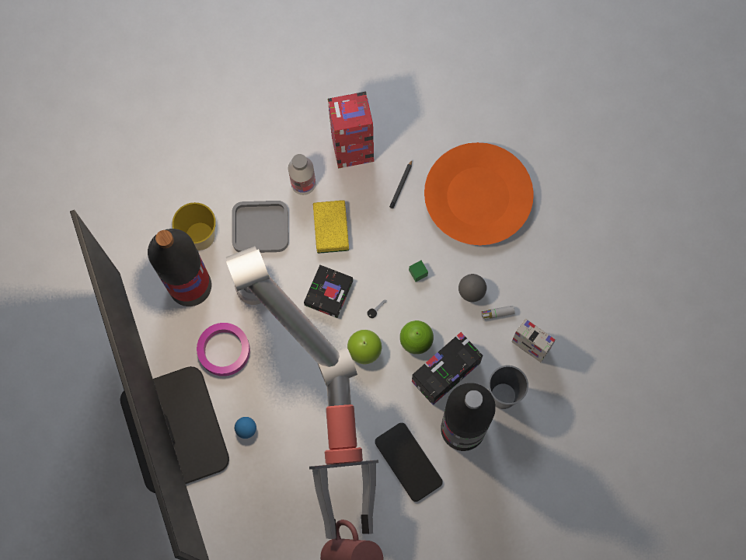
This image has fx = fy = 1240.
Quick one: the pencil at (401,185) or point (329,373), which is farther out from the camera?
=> pencil at (401,185)
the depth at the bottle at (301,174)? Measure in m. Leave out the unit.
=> 2.5
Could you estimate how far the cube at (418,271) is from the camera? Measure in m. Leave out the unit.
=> 2.5
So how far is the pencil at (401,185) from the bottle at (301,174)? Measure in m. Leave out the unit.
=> 0.2
